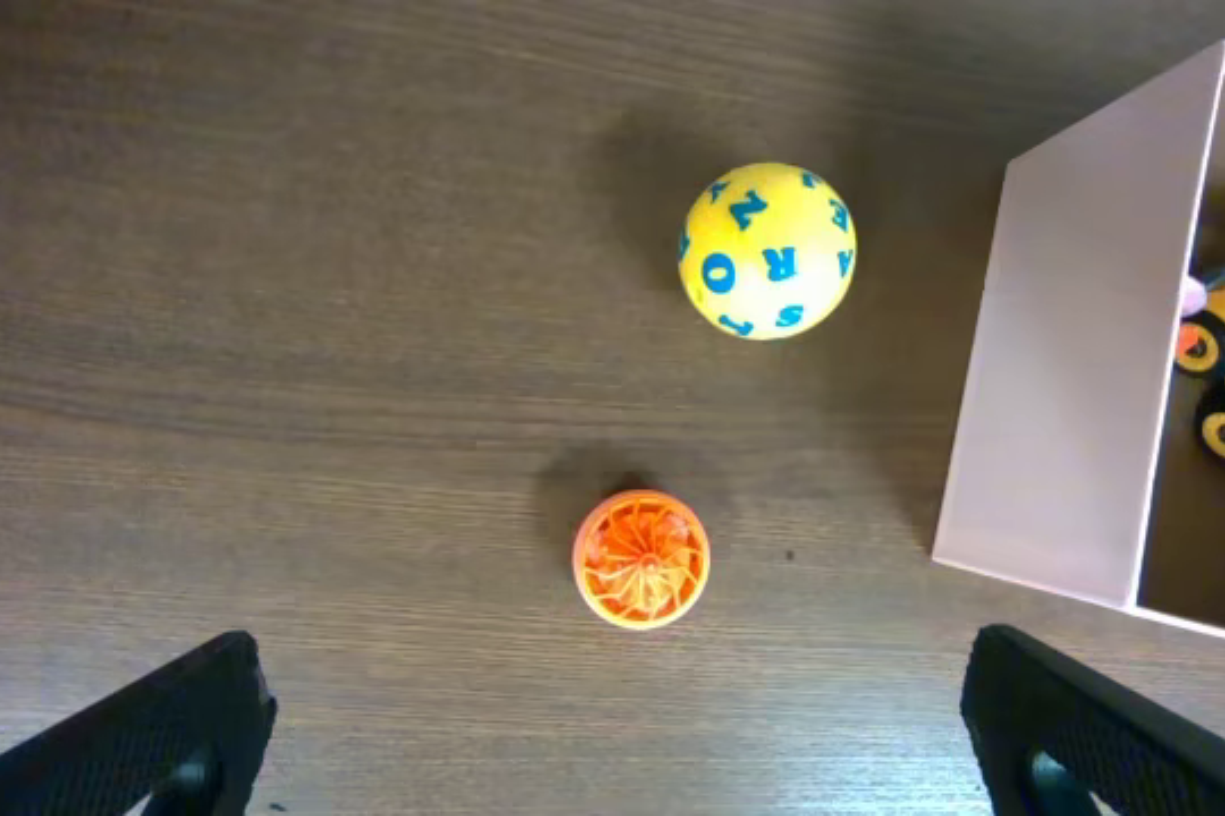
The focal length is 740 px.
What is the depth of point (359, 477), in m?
0.288
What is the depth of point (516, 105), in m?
0.306
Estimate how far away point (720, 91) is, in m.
0.320
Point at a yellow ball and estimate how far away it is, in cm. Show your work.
Location: (765, 259)
Endpoints: (766, 164), (766, 338)
Size in pixels = 338 − 164 = 174 px
True size ≈ 6.2 cm
Depth = focal length × true size ÷ size in pixels = 740 × 6.2 ÷ 174 = 26.4 cm
